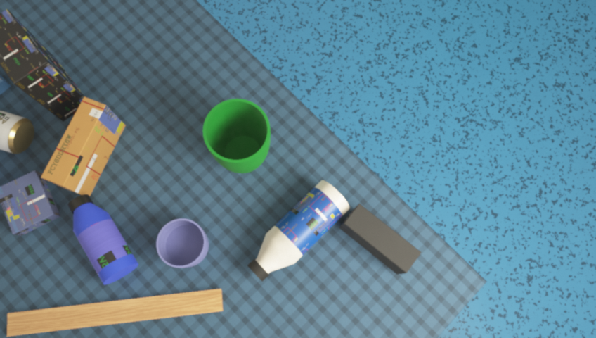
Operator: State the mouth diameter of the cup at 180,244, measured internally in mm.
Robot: 60
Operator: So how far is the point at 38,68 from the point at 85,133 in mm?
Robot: 95
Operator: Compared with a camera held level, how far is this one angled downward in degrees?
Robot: 76
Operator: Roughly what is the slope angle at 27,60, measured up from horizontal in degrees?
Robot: 0
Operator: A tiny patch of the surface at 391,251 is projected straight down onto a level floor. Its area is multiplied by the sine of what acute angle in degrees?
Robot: 90
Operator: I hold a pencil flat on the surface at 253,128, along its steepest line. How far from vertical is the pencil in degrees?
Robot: 11
